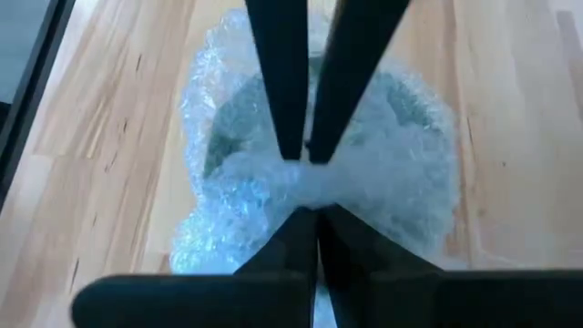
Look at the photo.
The estimated depth of the surface at (485, 115) from the camera is 22.7 centimeters.
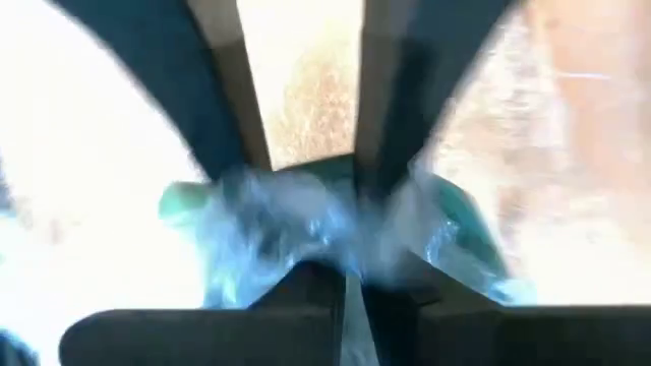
The estimated depth of the surface at (321, 62) from the camera is 19.5 centimeters.
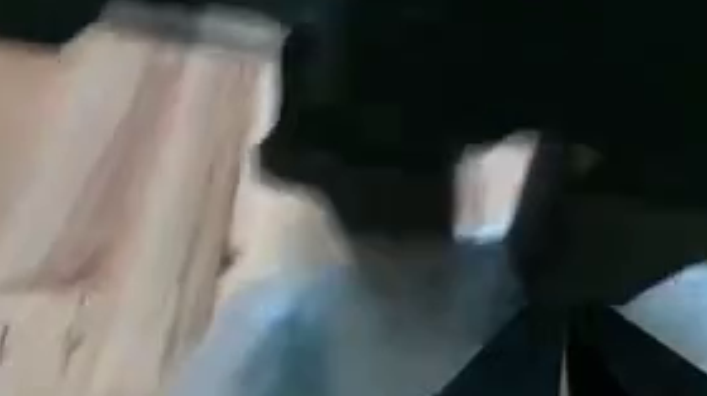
The estimated depth of the surface at (188, 187) from the camera is 33.5 centimeters.
